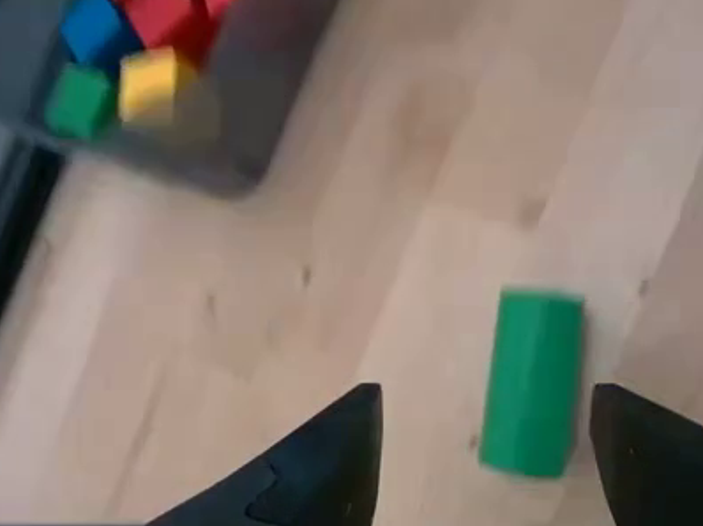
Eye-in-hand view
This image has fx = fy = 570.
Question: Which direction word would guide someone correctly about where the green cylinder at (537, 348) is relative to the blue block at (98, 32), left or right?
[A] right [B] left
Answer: [A]

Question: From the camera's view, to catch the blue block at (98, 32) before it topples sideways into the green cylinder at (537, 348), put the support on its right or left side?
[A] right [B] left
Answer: [A]

